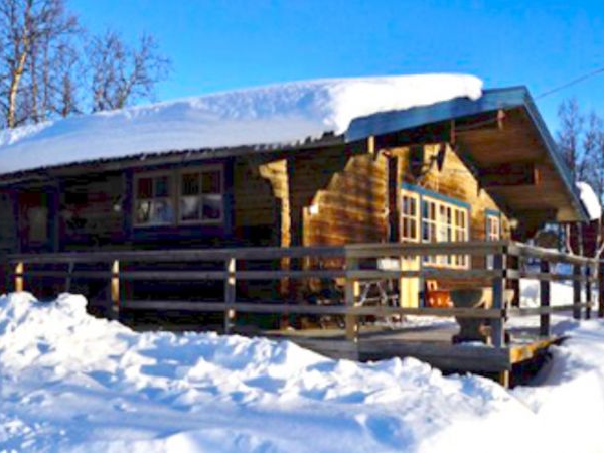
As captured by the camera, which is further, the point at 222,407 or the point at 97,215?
the point at 97,215

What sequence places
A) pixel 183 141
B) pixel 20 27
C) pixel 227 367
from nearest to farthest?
pixel 227 367 → pixel 183 141 → pixel 20 27

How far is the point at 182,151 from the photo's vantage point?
10.3 m

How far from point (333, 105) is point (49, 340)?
4472 mm

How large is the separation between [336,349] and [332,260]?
3642 millimetres

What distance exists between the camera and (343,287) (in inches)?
451

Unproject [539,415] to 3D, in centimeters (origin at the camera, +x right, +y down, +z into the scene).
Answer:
(224, 178, 697)

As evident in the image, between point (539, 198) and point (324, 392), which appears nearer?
point (324, 392)

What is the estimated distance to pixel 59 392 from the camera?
654 centimetres

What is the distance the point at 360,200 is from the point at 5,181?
6363 millimetres

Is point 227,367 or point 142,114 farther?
point 142,114

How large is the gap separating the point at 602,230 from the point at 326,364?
44311mm

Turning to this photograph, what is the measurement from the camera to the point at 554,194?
18.0 meters

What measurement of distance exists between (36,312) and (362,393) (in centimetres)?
440

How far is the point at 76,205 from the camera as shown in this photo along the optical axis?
13.5 meters

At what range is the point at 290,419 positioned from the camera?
5664 mm

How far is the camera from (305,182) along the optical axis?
10852 mm

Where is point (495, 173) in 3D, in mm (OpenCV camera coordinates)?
(4389, -1197, 16709)

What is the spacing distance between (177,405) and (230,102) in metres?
6.68

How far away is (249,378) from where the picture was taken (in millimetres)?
6925

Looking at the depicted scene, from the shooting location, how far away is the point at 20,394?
6536 mm

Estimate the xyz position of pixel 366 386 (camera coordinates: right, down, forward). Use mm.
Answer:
(587, 1443, 6673)

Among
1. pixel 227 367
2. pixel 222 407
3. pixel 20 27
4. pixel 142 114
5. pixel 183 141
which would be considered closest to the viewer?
pixel 222 407
